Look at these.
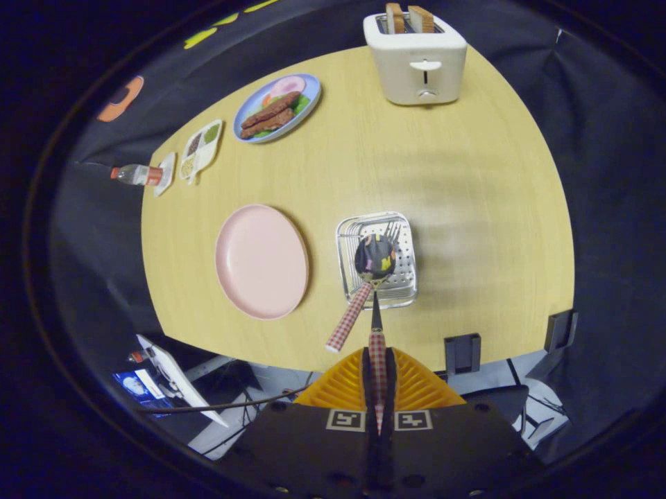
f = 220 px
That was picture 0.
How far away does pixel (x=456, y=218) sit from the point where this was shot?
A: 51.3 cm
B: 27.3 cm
B
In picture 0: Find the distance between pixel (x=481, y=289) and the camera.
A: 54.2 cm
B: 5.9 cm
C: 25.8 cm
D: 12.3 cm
C
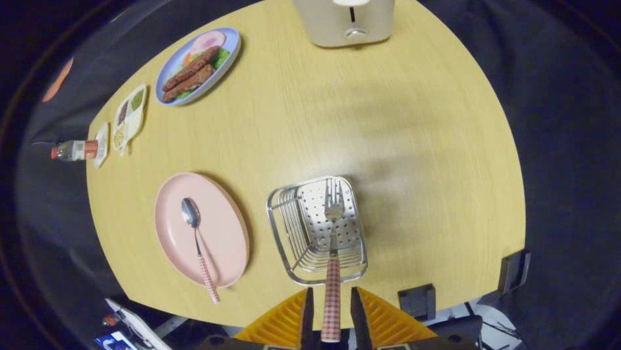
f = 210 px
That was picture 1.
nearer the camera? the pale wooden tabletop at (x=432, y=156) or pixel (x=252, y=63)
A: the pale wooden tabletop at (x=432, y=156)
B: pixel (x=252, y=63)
A
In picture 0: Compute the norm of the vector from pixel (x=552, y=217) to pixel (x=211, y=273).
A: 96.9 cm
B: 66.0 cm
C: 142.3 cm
B
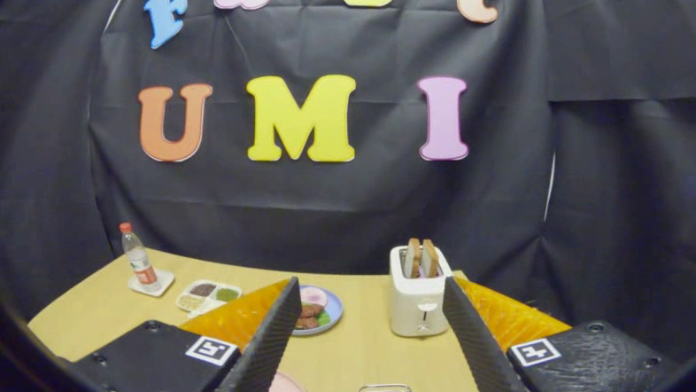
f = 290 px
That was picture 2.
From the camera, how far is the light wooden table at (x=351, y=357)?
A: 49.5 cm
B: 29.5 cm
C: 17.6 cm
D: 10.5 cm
A
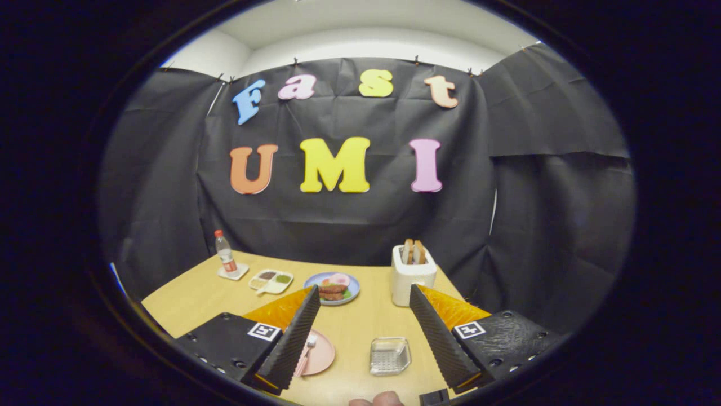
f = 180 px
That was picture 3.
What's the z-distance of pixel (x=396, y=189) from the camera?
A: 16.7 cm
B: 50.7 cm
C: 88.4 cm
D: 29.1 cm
C
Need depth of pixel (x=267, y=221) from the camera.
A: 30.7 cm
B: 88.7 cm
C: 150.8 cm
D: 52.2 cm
B
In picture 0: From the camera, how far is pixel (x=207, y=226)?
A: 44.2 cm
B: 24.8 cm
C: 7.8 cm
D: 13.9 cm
A
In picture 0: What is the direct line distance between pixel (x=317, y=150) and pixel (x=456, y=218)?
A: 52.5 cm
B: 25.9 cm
B
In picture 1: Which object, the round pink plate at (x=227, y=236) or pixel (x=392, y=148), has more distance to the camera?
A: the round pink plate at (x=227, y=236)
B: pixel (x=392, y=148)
A
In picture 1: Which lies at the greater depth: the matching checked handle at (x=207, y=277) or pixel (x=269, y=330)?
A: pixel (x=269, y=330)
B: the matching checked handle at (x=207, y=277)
B
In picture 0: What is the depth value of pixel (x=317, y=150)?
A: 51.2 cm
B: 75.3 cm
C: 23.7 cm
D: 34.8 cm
D
